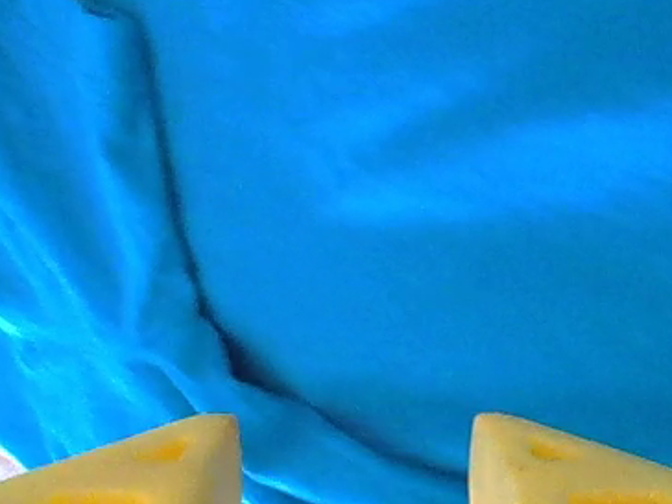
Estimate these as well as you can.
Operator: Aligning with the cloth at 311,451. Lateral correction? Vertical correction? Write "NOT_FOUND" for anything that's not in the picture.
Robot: Left 0.4 in / down 2.5 in
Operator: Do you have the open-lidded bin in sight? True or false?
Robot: False
